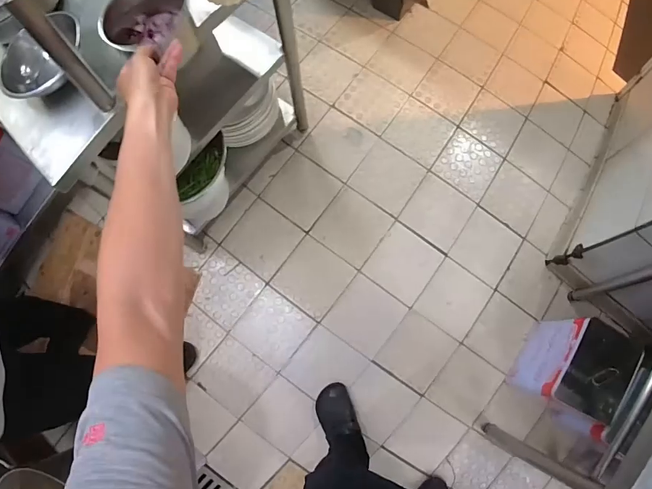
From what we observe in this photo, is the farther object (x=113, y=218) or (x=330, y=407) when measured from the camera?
(x=330, y=407)

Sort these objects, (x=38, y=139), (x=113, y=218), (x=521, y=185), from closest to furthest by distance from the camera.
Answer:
(x=113, y=218) < (x=38, y=139) < (x=521, y=185)

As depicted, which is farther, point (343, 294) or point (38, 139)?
point (343, 294)

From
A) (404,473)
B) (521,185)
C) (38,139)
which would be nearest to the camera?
(38,139)

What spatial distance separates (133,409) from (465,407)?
1.23 m

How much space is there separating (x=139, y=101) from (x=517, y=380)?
4.409 feet

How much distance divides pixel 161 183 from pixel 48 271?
3.978 feet

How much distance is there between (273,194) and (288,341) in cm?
46.3

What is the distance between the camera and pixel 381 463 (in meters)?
1.25

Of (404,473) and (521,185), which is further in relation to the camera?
(521,185)

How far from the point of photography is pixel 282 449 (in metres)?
1.26

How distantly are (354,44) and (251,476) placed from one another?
1.52 m

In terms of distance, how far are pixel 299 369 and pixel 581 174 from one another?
1.15 metres

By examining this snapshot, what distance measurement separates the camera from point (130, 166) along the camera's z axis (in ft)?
1.37

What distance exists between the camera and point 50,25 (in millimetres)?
417

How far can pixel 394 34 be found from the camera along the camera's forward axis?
4.931 ft

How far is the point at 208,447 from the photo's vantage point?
1.26m

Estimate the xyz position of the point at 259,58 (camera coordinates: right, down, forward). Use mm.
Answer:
(-309, -876, 1959)

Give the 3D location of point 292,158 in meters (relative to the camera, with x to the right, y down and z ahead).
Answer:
(-0.108, -0.277, 1.421)

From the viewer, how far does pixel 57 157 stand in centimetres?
58.6

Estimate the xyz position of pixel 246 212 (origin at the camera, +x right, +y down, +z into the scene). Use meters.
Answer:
(-0.253, -0.101, 1.404)

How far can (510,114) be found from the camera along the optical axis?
146.7 centimetres

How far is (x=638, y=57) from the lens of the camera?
1.43m
